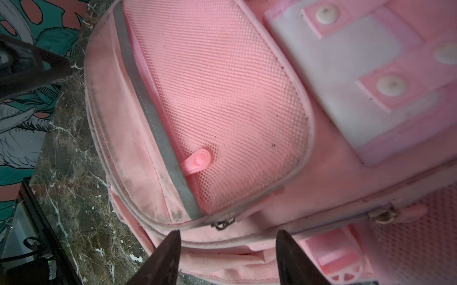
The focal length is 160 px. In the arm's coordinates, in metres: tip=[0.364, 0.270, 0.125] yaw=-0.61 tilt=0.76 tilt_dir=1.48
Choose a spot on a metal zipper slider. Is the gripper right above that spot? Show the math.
Metal zipper slider: pixel (224, 225)
Going straight down, the gripper lands at: (240, 227)
Gap right in the picture ≈ -0.008 m
Gap up in the picture ≈ 0.003 m
Picture right, in the arm's axes = (cos(yaw), sin(yaw)) = (cos(-0.61), sin(-0.61)) = (0.820, -0.573)
Picture up, in the arm's axes = (-sin(yaw), cos(yaw)) = (0.573, 0.820)
Move = gap right * picture right + gap up * picture up = -0.008 * (0.820, -0.573) + 0.003 * (0.573, 0.820) = (-0.005, 0.007) m
Goal = tip + move = (0.364, 0.270) + (-0.005, 0.007) = (0.359, 0.277) m
Distance to move = sqrt((-0.005)^2 + 0.007^2) = 0.009 m
Lined up (within 0.02 m)? 0.009 < 0.02, so yes
